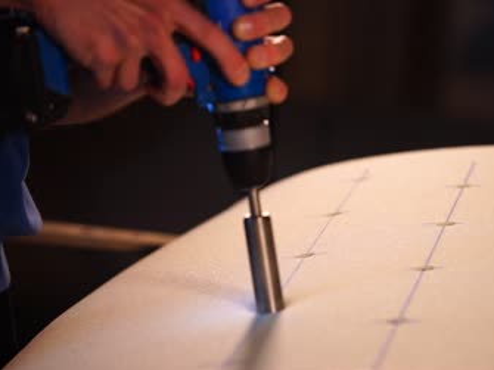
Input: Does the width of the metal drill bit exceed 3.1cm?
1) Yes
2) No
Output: 2
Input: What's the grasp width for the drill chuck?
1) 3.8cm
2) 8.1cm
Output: 1
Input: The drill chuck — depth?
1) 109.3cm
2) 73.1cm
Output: 1
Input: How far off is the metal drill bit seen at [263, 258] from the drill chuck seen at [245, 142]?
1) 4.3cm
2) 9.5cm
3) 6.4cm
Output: 2
